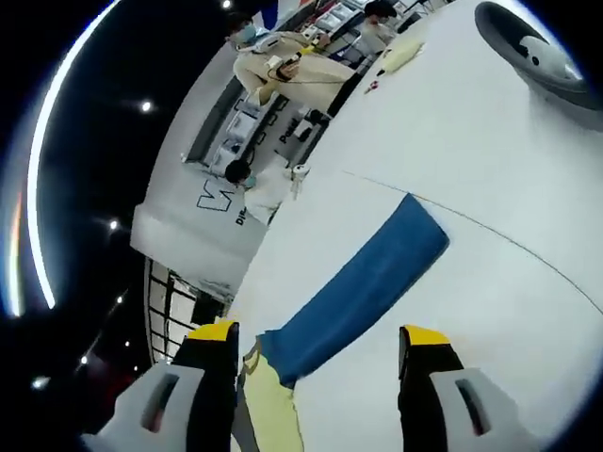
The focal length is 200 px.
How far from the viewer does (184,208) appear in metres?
2.408

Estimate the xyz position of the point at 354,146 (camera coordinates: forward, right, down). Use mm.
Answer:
(445, 103, -217)

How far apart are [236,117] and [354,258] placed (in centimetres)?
215.1

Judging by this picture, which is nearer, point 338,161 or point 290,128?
point 338,161

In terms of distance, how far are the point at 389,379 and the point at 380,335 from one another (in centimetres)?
4.6

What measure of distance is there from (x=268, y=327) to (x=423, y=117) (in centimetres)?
52.2

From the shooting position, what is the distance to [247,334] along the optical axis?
569 millimetres

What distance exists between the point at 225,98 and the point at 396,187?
2400 millimetres

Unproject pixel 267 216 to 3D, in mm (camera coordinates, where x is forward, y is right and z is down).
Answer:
(1568, -366, -153)

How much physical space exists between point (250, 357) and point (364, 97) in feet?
2.974

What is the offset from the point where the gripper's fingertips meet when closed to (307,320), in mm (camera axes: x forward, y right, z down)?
(154, -19, 74)

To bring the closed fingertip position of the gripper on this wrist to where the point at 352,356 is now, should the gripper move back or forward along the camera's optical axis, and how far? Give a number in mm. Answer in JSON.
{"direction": "forward", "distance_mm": 51}

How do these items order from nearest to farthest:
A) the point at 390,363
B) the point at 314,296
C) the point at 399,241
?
the point at 390,363 < the point at 399,241 < the point at 314,296

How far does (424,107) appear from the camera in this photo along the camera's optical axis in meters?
0.237

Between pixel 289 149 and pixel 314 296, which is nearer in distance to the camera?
pixel 314 296

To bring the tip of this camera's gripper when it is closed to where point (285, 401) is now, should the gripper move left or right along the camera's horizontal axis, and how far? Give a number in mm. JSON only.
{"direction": "left", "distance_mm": 51}

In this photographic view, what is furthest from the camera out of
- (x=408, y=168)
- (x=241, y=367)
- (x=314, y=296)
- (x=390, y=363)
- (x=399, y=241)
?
(x=241, y=367)

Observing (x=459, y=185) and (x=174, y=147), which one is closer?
(x=459, y=185)

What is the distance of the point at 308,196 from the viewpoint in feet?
2.009

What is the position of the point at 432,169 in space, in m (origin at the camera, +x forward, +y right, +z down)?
(0.188, 0.137, -0.074)

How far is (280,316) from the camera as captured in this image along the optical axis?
0.394m

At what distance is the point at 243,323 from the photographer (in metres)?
0.680

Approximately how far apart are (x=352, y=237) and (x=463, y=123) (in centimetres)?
22.2

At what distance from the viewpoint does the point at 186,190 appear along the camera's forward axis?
2.373 metres

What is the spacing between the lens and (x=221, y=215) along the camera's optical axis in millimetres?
2665

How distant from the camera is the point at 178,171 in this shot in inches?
88.74

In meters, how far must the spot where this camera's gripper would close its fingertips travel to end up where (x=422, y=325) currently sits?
0.079
